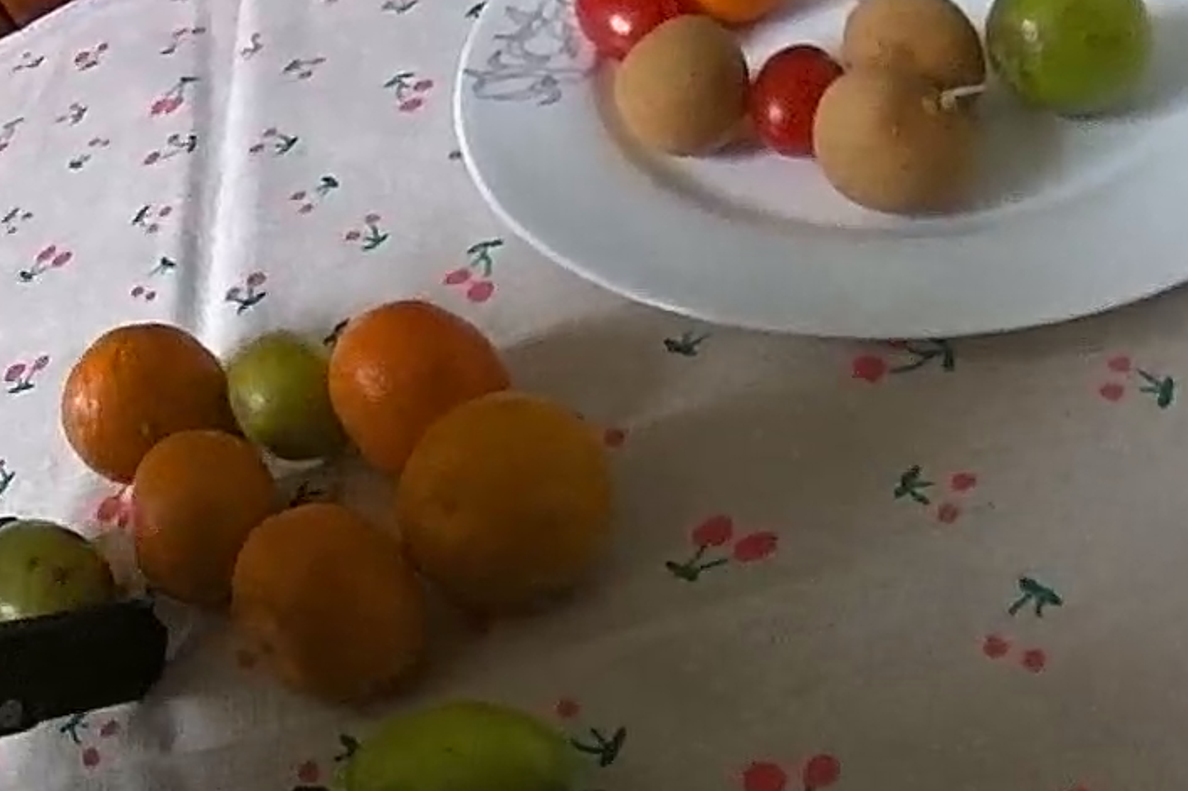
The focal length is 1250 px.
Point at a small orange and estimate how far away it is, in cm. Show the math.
Location: (136, 387)
Edges: (65, 434), (214, 357)
Span in pixels = √((214 − 65)² + (434 − 357)²) = 168 px
Real span ≈ 3.4 cm
Depth = focal length × real span ÷ span in pixels = 1250 × 3.4 ÷ 168 = 25.3 cm
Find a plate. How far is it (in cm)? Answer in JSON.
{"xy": [1089, 212], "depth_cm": 19.5}
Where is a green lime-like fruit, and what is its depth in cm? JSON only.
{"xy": [1069, 29], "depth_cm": 19.5}
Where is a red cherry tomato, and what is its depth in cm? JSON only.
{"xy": [790, 83], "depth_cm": 22.5}
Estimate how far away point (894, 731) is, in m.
0.166
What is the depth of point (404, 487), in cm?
19.6
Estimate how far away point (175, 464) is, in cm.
22.1
